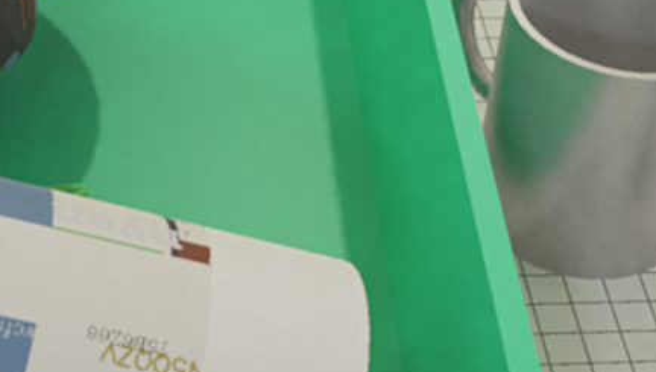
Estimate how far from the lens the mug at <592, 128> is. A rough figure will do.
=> I'd estimate 55 centimeters.
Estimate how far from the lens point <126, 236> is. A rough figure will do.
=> I'd estimate 39 centimeters.
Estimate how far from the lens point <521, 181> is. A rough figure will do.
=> I'd estimate 58 centimeters.
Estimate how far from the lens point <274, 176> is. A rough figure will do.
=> I'd estimate 62 centimeters.
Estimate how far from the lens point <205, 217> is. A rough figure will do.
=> I'd estimate 60 centimeters.
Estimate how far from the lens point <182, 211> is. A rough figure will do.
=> I'd estimate 60 centimeters.
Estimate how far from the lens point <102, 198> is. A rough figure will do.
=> It's roughly 60 centimeters from the lens.
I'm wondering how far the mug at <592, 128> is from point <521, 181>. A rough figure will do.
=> That's roughly 4 centimeters.
